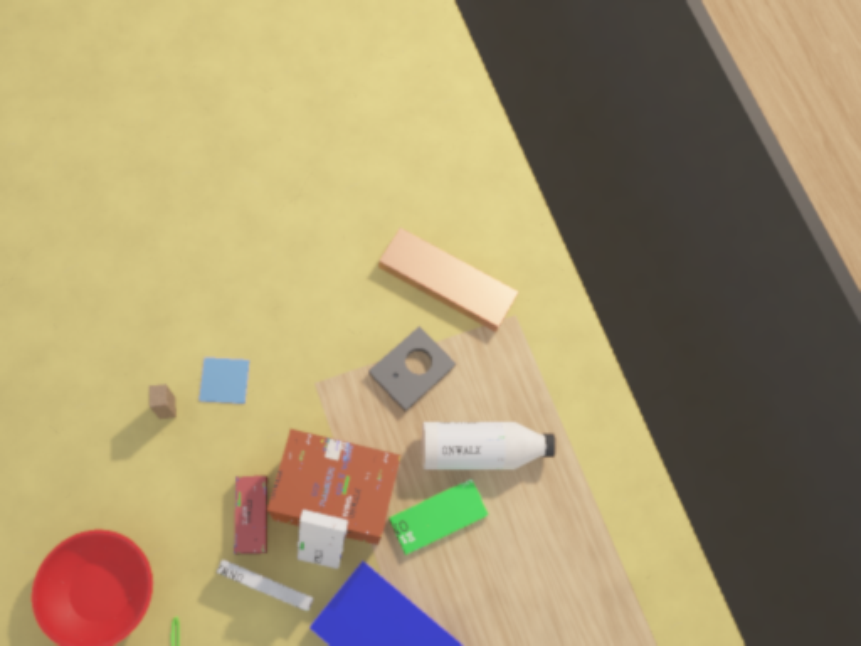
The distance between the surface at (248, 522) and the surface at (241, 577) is 6.4 centimeters.
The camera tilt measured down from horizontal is 70 deg.
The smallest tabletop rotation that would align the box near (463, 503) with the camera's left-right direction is 25 deg.
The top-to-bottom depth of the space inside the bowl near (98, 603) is 3.3 centimeters.
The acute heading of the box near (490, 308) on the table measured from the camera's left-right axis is 29 deg.
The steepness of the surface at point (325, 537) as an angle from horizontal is 75 deg.
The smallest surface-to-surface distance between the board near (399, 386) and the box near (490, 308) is 4.8 centimeters.
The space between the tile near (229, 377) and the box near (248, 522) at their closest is 9.4 centimeters.
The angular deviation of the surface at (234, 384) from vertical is 90 deg.
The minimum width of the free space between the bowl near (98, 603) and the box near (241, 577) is 7.0 centimeters.
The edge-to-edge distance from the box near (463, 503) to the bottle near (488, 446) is 1.2 centimeters.
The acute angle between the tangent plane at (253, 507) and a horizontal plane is 0 deg.
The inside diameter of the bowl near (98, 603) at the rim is 12.2 centimeters.
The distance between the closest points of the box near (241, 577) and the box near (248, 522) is 1.2 centimeters.
